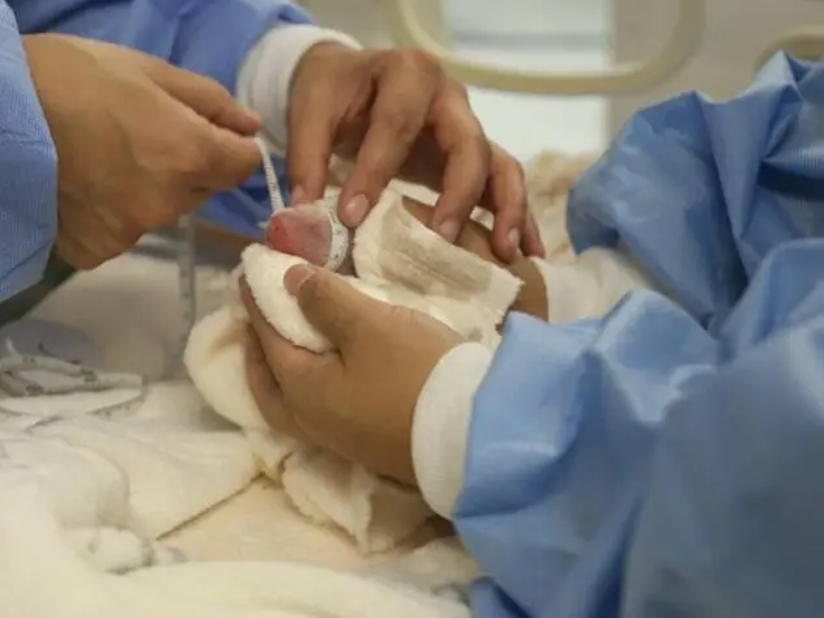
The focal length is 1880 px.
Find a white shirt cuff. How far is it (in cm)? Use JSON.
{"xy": [447, 425], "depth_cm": 105.2}
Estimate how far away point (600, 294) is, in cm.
130.0
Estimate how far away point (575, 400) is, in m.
1.02
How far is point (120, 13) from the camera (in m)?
1.54
